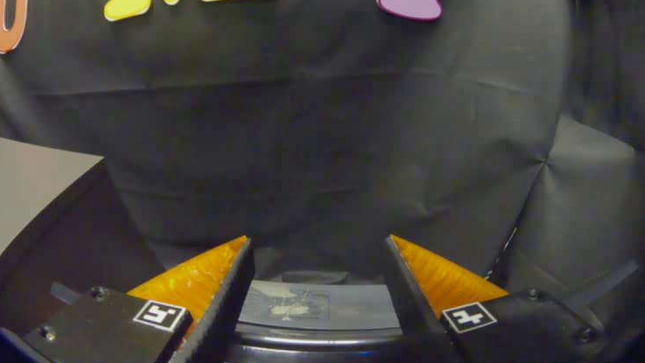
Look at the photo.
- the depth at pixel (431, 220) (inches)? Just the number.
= 26.7
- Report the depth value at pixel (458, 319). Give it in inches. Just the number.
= 2.8
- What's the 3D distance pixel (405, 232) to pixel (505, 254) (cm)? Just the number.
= 28.6
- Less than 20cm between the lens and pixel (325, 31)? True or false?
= False
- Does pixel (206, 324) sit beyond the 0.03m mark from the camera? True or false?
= True
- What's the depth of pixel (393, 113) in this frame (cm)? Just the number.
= 53.9
